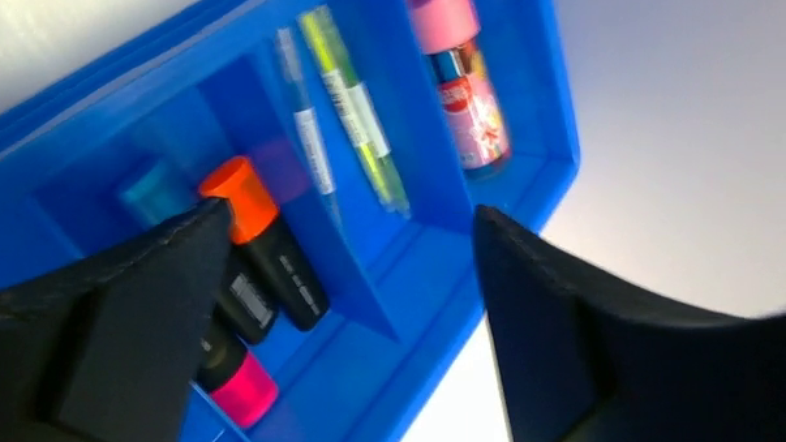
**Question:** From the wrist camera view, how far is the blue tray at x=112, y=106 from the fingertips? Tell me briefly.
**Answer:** 6.9 centimetres in a straight line.

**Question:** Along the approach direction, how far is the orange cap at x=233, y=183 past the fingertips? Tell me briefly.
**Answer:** Estimated 5.5 centimetres.

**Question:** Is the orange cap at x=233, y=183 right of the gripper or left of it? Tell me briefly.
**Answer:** Left!

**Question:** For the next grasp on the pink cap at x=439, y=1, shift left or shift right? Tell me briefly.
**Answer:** Looks like right.

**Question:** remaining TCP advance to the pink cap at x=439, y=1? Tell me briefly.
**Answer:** Looks like 16.3 centimetres.

